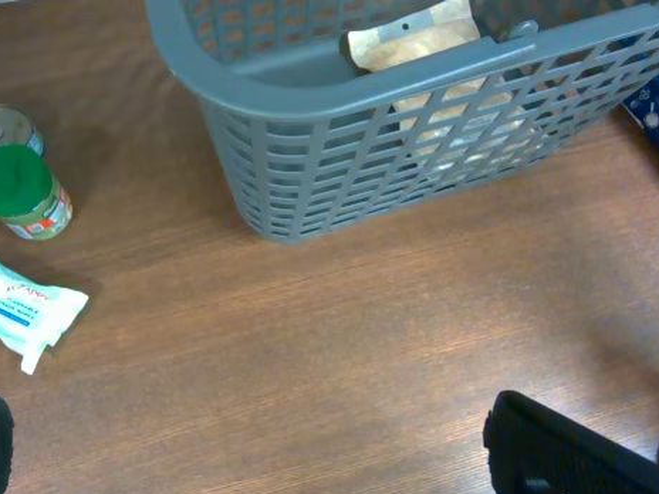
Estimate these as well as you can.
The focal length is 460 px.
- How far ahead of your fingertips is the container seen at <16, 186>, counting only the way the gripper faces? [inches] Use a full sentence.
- The approach-axis offset between the TCP and the container seen at <16, 186> is 12.9 in.
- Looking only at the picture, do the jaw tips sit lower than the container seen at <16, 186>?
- Yes.
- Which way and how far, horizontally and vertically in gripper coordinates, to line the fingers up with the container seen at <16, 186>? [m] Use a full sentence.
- To center the container seen at <16, 186> on the tool axis, the gripper moves 0.225 m to the left and 0.054 m down.
